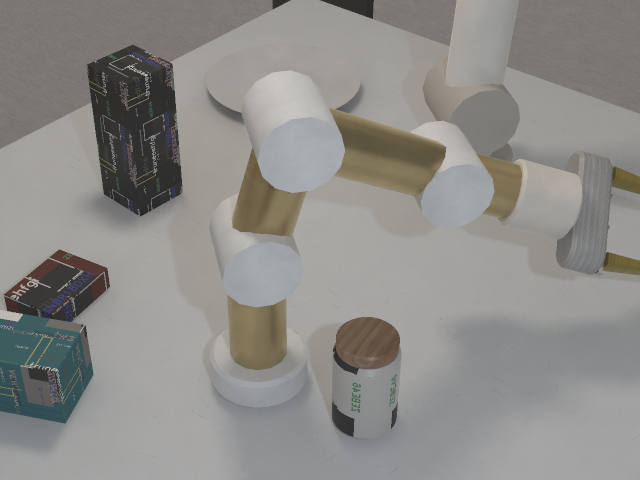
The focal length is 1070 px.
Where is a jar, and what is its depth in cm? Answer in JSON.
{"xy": [366, 377], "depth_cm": 97.0}
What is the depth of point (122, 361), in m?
1.107
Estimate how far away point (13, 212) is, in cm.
131.2
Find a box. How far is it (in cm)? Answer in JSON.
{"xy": [136, 128], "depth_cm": 123.8}
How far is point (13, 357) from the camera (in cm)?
101.0
